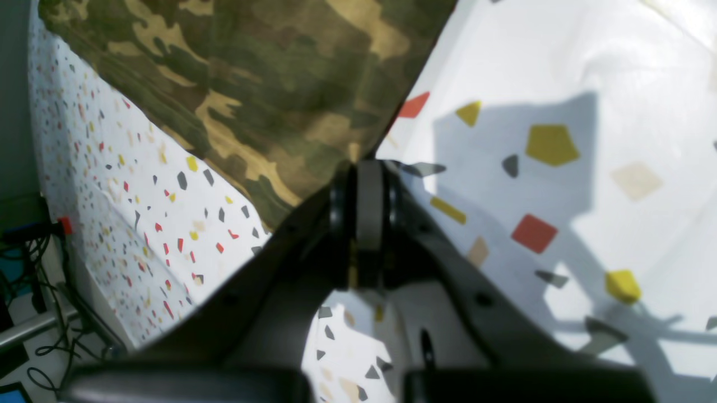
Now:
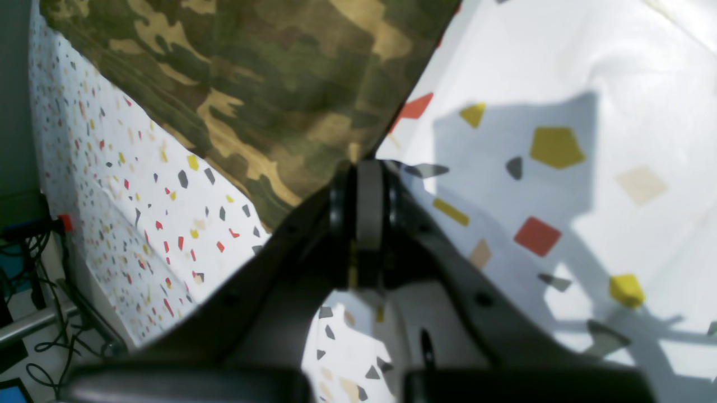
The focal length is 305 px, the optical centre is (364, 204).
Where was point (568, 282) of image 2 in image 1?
[565, 279]
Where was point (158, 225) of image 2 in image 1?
[157, 227]
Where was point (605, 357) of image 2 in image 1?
[602, 354]
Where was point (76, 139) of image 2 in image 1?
[75, 142]
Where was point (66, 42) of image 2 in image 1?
[65, 45]
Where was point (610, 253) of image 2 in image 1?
[607, 250]
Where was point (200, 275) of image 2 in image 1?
[200, 277]
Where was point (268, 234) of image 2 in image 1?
[267, 234]
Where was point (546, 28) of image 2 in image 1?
[541, 26]
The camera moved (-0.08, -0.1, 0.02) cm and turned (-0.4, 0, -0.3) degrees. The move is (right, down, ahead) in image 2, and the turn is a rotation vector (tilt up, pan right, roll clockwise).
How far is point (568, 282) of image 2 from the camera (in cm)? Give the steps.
Match in image 1: (565, 279)
Lens distortion: small
Corrected for the turn = (565, 279) rotated by (0.4, 0, 0.3) degrees = (564, 278)
Disparity in x = 564 - 568 = -4 px, too small to triangulate
Depth ~ 9.4 cm
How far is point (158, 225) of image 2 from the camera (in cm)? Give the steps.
Match in image 1: (157, 227)
Lens distortion: small
Corrected for the turn = (157, 227) rotated by (0.4, 0, 0.3) degrees = (157, 224)
Disparity in x = 157 - 158 = -1 px, too small to triangulate
Depth ~ 26.9 cm
